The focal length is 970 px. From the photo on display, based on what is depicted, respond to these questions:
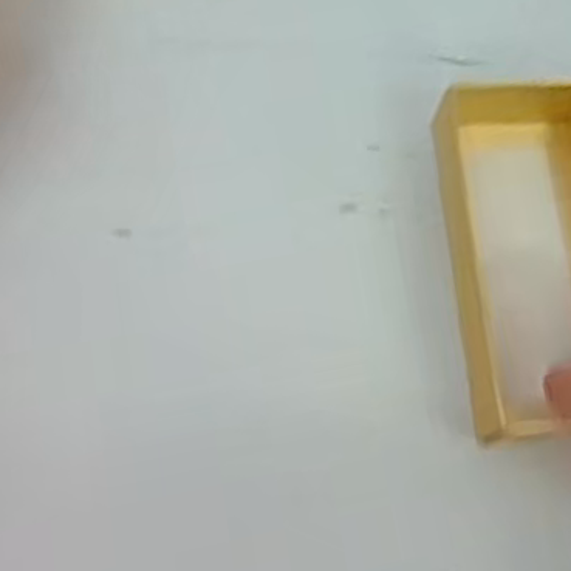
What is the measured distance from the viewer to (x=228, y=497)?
1.101 feet

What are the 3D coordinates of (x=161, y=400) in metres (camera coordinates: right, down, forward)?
(-0.041, 0.038, 0.343)

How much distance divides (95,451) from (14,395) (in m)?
0.033

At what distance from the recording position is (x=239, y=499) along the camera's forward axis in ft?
1.100

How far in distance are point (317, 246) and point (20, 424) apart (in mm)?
115

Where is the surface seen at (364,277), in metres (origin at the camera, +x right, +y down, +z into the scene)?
(0.028, -0.003, 0.343)

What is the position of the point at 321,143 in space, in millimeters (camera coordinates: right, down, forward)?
(13, -53, 363)

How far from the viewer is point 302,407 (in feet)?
1.107

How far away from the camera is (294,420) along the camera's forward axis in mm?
337

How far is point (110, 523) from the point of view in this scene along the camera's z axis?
33.8 cm

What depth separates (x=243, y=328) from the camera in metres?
0.343

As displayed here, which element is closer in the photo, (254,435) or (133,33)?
(254,435)

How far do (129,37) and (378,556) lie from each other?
21.2 cm

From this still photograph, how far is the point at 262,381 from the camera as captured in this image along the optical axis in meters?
0.340

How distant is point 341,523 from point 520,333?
8.6 cm

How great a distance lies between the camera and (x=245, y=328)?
0.343 metres

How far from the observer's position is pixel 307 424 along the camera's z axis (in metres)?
0.336

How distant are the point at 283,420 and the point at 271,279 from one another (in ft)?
0.159

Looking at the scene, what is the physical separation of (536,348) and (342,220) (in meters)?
0.082
